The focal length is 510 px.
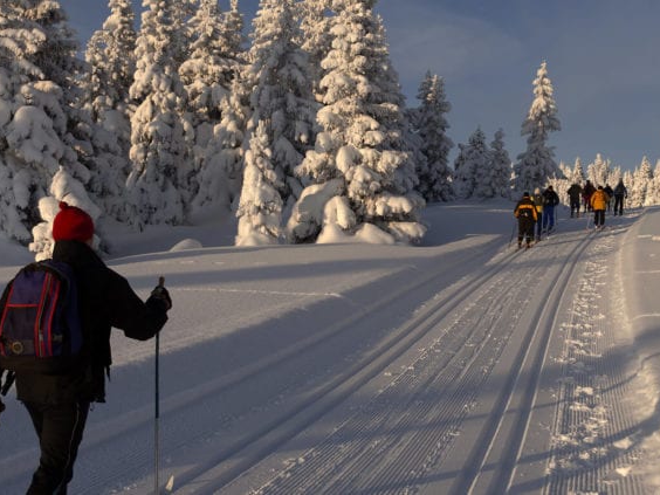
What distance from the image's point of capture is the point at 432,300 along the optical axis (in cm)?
1030

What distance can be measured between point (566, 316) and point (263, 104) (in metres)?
24.6

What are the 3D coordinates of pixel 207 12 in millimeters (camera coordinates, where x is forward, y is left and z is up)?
(33874, 8071, 15528)

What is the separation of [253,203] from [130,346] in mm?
17693

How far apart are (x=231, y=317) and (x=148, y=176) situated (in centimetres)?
2624

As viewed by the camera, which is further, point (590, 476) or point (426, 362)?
point (426, 362)

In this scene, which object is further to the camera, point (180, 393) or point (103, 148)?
point (103, 148)

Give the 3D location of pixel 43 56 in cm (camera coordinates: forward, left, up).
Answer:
(2145, 1196, 797)

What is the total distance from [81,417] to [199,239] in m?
28.4

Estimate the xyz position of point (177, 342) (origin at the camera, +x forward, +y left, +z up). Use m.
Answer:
(6.49, 1.93, -1.20)

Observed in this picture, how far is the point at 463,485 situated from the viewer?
12.4 ft

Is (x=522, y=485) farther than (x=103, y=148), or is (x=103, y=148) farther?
(x=103, y=148)

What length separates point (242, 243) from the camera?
22906 mm

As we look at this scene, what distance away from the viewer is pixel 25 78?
20.6m

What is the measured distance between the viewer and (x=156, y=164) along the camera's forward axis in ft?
105

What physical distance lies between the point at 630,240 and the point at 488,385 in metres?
15.2

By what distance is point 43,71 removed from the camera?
21.4 metres

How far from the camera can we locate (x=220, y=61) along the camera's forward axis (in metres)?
34.2

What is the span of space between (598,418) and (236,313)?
17.7ft

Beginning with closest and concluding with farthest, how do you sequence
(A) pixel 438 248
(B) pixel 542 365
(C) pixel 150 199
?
(B) pixel 542 365 < (A) pixel 438 248 < (C) pixel 150 199

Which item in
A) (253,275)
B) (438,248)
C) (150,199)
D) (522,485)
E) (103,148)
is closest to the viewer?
(522,485)

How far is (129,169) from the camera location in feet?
111

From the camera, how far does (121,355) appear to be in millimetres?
5981
